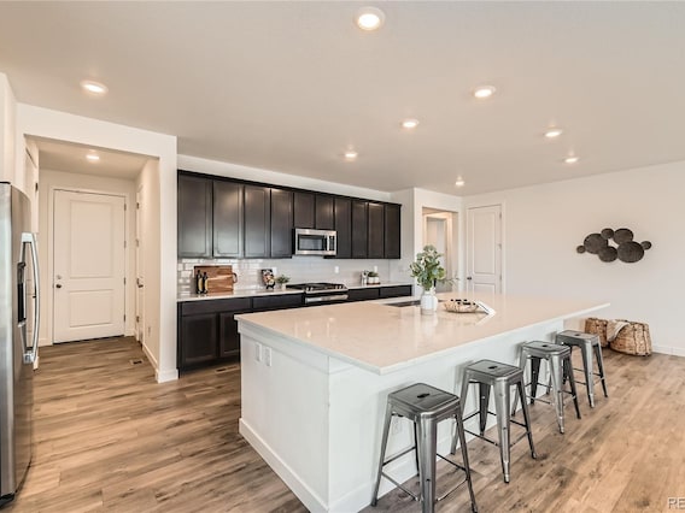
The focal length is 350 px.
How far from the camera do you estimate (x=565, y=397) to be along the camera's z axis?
10.2 ft

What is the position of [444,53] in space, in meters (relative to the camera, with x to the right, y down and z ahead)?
(0.61, -1.21, 2.05)

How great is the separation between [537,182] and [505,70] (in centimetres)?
390

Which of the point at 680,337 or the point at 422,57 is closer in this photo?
the point at 422,57

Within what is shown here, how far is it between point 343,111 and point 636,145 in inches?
128

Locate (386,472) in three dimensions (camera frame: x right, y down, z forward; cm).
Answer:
(25, 120, 193)

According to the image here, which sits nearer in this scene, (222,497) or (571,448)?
(222,497)

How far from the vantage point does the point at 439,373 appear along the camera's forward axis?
2.24 m

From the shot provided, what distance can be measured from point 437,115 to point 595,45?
3.93 ft

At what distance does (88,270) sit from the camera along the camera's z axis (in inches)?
214

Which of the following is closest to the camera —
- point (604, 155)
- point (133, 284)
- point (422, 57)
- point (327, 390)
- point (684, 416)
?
point (327, 390)

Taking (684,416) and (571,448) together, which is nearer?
(571,448)

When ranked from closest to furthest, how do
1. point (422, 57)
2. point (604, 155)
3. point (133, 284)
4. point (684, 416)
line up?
point (422, 57) → point (684, 416) → point (604, 155) → point (133, 284)

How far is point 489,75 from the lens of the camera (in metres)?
2.27

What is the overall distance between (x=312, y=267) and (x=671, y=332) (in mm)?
4982

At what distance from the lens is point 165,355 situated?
145 inches

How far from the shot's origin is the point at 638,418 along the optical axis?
269 cm

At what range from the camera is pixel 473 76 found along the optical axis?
2.30m

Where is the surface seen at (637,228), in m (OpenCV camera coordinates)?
(4.08, -0.39, 4.63)

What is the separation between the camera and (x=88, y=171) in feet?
17.0

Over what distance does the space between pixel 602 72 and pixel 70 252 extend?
258 inches

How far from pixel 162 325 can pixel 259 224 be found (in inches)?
65.9

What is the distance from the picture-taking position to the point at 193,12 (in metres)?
1.79
